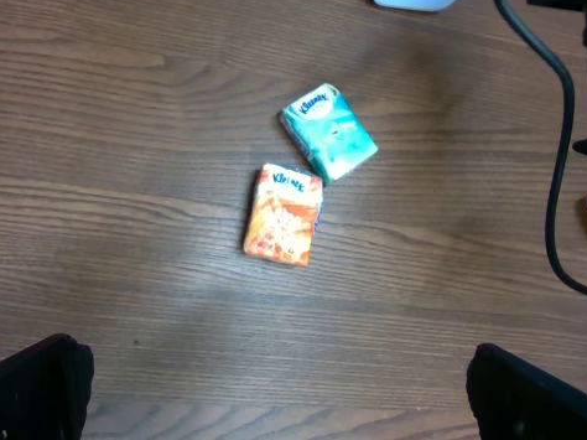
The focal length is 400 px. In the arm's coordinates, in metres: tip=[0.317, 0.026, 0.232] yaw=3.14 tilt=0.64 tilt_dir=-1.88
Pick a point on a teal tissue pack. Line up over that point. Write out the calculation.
Teal tissue pack: pixel (320, 122)
Going straight down, the gripper lands at: (209, 302)
Offset right in the picture ≈ 0.085 m
Offset up in the picture ≈ 0.149 m
Picture right, in the arm's axes = (cos(yaw), sin(yaw)) = (cos(3.14), sin(3.14)) = (-1.000, 0.002)
Picture up, in the arm's axes = (-sin(yaw), cos(yaw)) = (-0.002, -1.000)
Move = offset right × picture right + offset up × picture up = 0.085 × (-1.000, 0.002) + 0.149 × (-0.002, -1.000) = (-0.085, -0.149) m
Goal = tip + move = (0.317, 0.026) + (-0.085, -0.149) = (0.232, -0.123) m
Distance to move = √((-0.085)² + (-0.149)²) = 0.172 m
Lined up already (within 0.02 m)? 0.172 ≥ 0.02, so no
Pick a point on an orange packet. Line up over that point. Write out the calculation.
Orange packet: pixel (287, 202)
Going straight down, the gripper lands at: (209, 302)
Offset right in the picture ≈ 0.057 m
Offset up in the picture ≈ 0.078 m
Picture right, in the arm's axes = (cos(yaw), sin(yaw)) = (cos(3.14), sin(3.14)) = (-1.000, 0.002)
Picture up, in the arm's axes = (-sin(yaw), cos(yaw)) = (-0.002, -1.000)
Move = offset right × picture right + offset up × picture up = 0.057 × (-1.000, 0.002) + 0.078 × (-0.002, -1.000) = (-0.057, -0.078) m
Goal = tip + move = (0.317, 0.026) + (-0.057, -0.078) = (0.260, -0.052) m
Distance to move = √((-0.057)² + (-0.078)²) = 0.097 m
Lined up already (within 0.02 m)? 0.097 ≥ 0.02, so no
